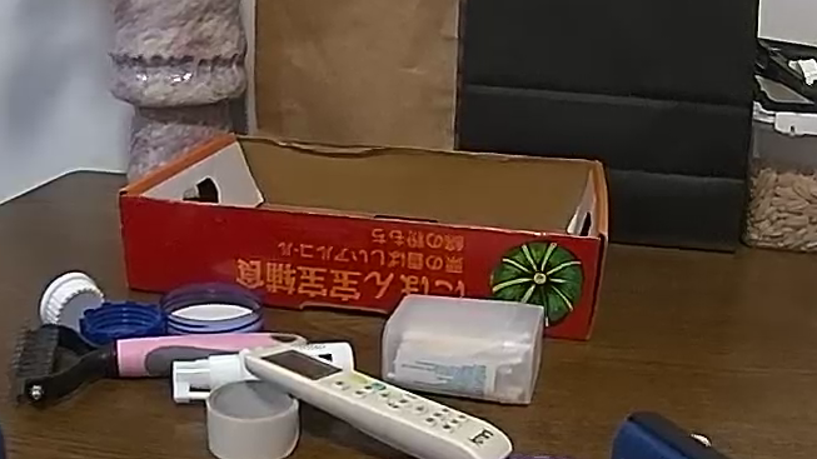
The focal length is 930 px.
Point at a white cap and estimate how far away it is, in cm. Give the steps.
Position in the image: (249, 417)
Edge pixels: (207, 423), (298, 423)
Apparent size = 298 − 207 = 91 px
True size ≈ 4.4 cm
Depth = focal length × true size / apparent size = 930 × 4.4 / 91 = 45.0 cm
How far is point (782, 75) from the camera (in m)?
0.735
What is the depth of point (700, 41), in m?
0.735
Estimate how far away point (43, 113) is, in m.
1.064
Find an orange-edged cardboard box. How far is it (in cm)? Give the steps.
Position in the image: (354, 230)
Edge pixels: (119, 203), (604, 252)
Apparent size = √((604 − 119)² + (252 − 203)²) = 487 px
True size ≈ 33.1 cm
Depth = focal length × true size / apparent size = 930 × 33.1 / 487 = 63.2 cm
